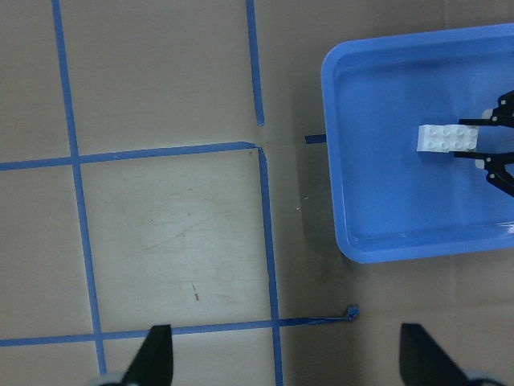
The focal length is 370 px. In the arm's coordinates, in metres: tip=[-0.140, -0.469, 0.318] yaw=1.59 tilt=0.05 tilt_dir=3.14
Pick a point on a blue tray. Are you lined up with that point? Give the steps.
Blue tray: pixel (405, 203)
Spot straight below the gripper: (270, 223)
Offset right in the image ≈ 0.175 m
Offset up in the image ≈ 0.023 m
Image right, in the arm's axes = (cos(yaw), sin(yaw)) = (cos(1.59), sin(1.59)) = (-0.019, 1.000)
Image up, in the arm's axes = (-sin(yaw), cos(yaw)) = (-1.000, -0.019)
Move = offset right × image right + offset up × image up = 0.175 × (-0.019, 1.000) + 0.023 × (-1.000, -0.019) = (-0.026, 0.175) m
Target = tip + move = (-0.140, -0.469) + (-0.026, 0.175) = (-0.166, -0.294) m
Length of the move = √((-0.026)² + 0.175²) = 0.177 m
Lined up (within 0.02 m)? 0.177 ≥ 0.02, so no
